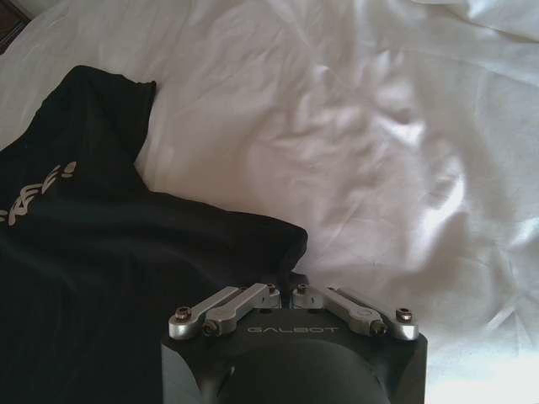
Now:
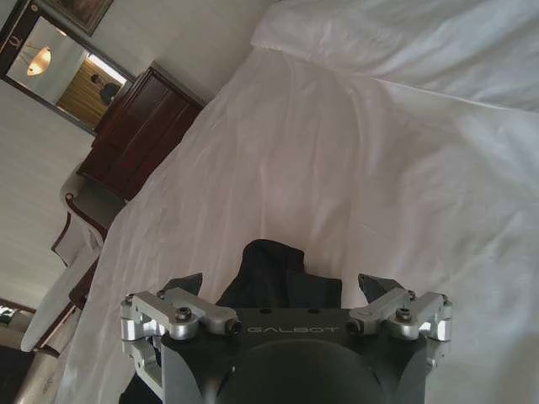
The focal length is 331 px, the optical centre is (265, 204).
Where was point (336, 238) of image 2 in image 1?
[158, 76]
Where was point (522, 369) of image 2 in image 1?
[264, 112]
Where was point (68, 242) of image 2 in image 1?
out of view
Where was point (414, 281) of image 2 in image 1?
[209, 81]
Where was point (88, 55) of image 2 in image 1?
out of view
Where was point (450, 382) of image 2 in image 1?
[221, 131]
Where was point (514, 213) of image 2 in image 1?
[279, 34]
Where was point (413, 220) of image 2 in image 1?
[215, 47]
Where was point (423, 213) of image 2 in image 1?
[223, 41]
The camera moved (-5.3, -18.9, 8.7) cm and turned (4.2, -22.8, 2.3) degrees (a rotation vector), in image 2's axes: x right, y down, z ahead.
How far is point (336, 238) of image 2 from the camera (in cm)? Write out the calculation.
Match in image 1: (158, 76)
Lens distortion: small
Without the rotation = (158, 76) rotated by (-4.2, 22.8, -2.3) degrees = (290, 110)
Shift in y = 110 - 238 = -128 px
Pixels from centre = 110 - 204 = -94 px
Depth = (focal length × move down - pixels from centre × move ahead) / shift = (331 × (-18.9) - (-94) × 8.7) / (-128) = (-6255.9 - (-817.8)) / (-128) = -5438.1 / (-128) = 42.5 cm
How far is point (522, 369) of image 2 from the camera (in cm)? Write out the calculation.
Match in image 1: (264, 112)
Lens distortion: small
Without the rotation = (264, 112) rotated by (-4.2, 22.8, -2.3) degrees = (398, 129)
Shift in y = 129 - 369 = -240 px
Pixels from centre = 129 - 204 = -75 px
Depth = (focal length × move down - pixels from centre × move ahead) / shift = (331 × (-18.9) - (-75) × 8.7) / (-240) = (-6255.9 - (-652.5)) / (-240) = -5603.4 / (-240) = 23.3 cm
